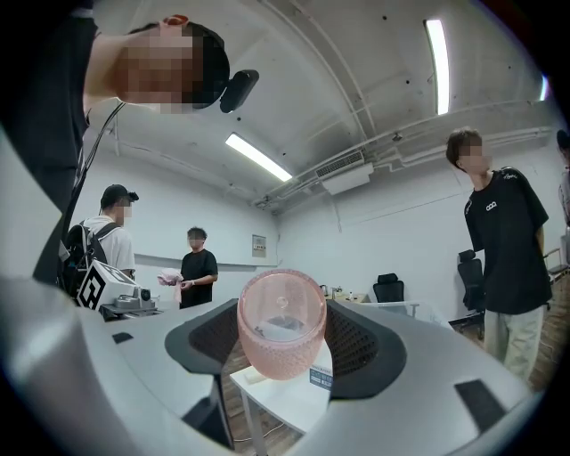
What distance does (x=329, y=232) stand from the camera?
2900 millimetres

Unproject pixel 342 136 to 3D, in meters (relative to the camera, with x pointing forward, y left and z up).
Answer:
(2.055, -1.085, 1.718)

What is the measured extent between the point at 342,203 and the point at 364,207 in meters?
0.502

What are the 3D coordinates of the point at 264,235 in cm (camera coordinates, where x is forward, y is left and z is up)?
(345.4, 49.1, -13.0)

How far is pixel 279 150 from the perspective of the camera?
7.672 feet

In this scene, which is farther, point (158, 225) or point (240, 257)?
point (240, 257)

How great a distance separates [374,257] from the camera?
2.207 m

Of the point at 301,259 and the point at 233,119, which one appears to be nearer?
the point at 233,119

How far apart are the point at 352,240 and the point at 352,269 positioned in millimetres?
569

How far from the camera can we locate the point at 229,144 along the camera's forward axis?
5.025 ft

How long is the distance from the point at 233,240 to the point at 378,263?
9.489 ft

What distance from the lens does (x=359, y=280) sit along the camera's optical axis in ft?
7.471

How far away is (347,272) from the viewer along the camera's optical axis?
2.458 metres

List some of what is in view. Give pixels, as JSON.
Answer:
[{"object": "cup", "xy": [280, 335]}]

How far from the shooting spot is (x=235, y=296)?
255.3cm

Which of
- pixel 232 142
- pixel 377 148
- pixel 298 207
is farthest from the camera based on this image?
pixel 298 207

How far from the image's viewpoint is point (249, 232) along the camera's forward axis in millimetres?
3138

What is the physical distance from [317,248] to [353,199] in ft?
4.492
